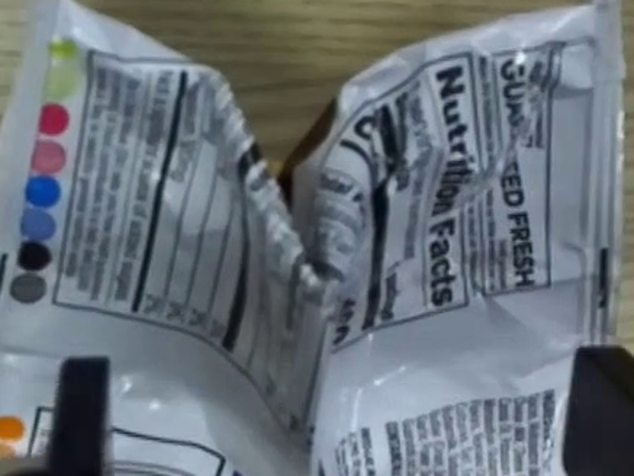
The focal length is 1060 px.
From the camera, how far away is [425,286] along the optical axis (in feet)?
0.60

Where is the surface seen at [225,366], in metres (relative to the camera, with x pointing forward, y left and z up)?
(0.180, 0.016, -0.022)

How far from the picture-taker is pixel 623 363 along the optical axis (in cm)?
16.1

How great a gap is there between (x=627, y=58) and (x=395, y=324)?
0.07 meters

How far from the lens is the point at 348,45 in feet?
0.64

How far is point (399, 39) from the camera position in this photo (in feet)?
0.65

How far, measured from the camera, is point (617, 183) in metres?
0.18

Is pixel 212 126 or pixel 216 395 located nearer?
pixel 212 126

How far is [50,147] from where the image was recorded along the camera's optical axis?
162mm

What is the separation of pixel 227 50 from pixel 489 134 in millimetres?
50

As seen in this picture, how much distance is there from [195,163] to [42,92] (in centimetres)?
2.6

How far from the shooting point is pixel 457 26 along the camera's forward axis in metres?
0.20

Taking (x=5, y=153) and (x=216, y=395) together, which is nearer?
(x=5, y=153)

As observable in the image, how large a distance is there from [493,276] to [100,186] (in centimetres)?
6.9

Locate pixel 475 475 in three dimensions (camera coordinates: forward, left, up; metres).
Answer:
(0.209, -0.030, -0.046)

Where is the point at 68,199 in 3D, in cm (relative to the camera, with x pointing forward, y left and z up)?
(16.8, 4.0, 0.6)

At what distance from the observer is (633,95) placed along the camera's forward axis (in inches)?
8.42

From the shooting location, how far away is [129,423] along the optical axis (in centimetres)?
18.6

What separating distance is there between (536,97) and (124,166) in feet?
0.21

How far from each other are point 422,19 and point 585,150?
41 mm
